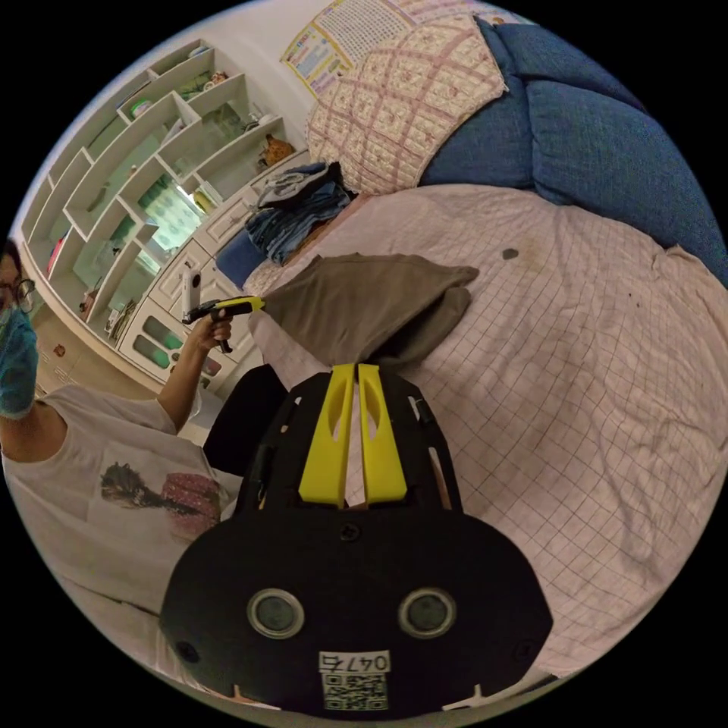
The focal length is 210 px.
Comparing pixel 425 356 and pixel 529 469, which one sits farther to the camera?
pixel 425 356

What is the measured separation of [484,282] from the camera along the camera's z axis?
0.248m

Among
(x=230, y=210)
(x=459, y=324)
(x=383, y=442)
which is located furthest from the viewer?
(x=230, y=210)

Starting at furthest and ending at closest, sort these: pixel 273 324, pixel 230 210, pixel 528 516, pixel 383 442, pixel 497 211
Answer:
pixel 230 210
pixel 273 324
pixel 497 211
pixel 528 516
pixel 383 442

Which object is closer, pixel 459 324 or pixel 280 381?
pixel 459 324

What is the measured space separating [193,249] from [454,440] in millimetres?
1547

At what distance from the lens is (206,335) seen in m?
0.365

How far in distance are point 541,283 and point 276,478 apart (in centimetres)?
32.5

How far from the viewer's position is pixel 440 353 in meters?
0.232

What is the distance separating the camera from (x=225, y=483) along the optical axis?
33.8cm

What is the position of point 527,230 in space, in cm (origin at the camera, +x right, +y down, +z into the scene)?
(26.7, -23.1, 25.0)

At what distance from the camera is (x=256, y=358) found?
1483mm

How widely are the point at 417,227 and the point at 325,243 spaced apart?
12.72 inches

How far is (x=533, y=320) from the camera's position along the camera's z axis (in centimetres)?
19.3

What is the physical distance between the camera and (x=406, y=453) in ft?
0.235

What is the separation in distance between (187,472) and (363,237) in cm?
66.3

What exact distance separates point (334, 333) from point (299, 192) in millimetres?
664

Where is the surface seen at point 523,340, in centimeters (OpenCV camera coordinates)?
(16.5, -3.0, 18.9)

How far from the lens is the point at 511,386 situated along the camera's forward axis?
0.177 metres

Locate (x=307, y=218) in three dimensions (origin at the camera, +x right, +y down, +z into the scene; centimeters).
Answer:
(-22.8, -56.9, 67.3)

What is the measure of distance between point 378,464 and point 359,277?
0.356m

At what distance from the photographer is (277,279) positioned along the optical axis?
24.68 inches

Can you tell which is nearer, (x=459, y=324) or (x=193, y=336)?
(x=459, y=324)
